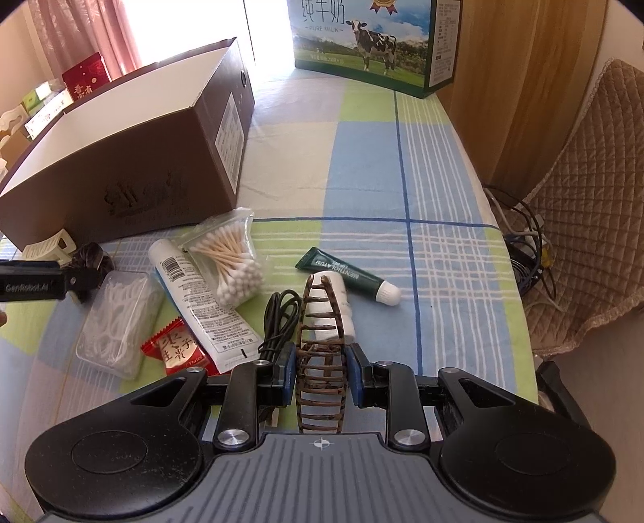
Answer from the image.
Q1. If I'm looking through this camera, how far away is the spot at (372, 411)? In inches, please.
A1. 6.3 inches

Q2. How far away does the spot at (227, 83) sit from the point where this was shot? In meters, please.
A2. 0.249 meters

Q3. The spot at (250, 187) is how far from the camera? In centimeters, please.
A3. 28.8 centimeters

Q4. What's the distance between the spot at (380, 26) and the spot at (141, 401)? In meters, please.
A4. 0.480 meters

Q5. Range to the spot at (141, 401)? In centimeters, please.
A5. 6.7 centimeters

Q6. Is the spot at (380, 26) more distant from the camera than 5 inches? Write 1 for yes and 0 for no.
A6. 1

